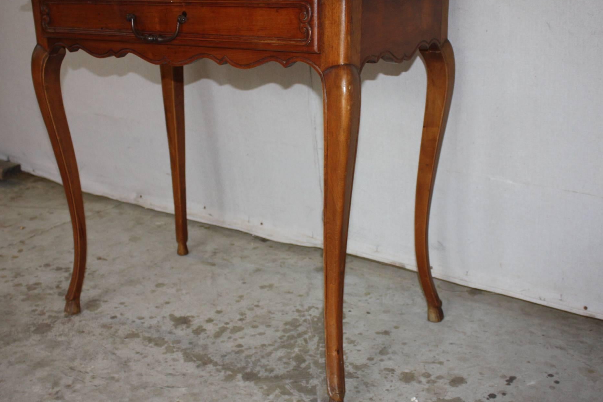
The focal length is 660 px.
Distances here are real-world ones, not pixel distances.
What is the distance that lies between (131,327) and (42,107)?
0.66 metres

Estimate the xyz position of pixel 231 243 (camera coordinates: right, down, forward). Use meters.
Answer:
(-0.26, 0.16, 2.43)

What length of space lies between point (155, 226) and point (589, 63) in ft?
5.48

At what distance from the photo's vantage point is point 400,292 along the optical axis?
2.04m

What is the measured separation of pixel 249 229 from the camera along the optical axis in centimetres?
252

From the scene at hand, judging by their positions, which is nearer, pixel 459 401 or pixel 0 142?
pixel 459 401

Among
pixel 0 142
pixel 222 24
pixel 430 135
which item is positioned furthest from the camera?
pixel 0 142

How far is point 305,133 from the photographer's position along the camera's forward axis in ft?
7.34

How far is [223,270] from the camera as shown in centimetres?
222

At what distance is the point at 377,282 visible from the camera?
2.11m

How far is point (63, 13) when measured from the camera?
166cm

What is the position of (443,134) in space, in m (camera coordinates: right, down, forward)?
(0.37, -0.17, 1.73)

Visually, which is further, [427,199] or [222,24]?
[427,199]

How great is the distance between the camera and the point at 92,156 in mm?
2933

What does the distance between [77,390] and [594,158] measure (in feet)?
4.72

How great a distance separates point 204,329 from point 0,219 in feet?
4.28

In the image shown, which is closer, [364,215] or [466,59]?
[466,59]

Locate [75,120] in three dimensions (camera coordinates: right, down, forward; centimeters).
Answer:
(-101, -36, 292)

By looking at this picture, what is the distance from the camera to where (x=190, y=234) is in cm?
252

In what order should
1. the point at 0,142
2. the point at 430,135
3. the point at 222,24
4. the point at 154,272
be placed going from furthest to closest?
the point at 0,142
the point at 154,272
the point at 430,135
the point at 222,24

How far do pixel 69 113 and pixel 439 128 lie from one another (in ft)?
6.13

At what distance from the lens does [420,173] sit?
1.78 meters

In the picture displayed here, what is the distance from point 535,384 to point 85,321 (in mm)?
1241
